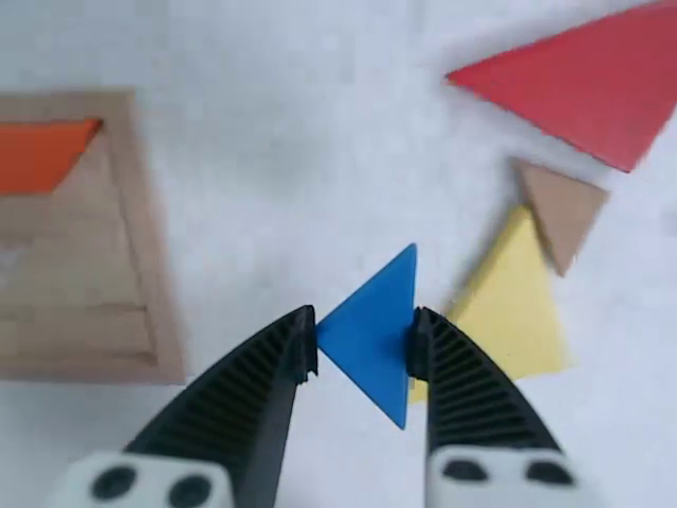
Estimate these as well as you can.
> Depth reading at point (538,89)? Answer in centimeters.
15.9cm
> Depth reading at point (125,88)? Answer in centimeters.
17.6cm
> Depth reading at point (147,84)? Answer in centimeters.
17.5cm
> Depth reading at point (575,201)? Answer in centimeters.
17.6cm
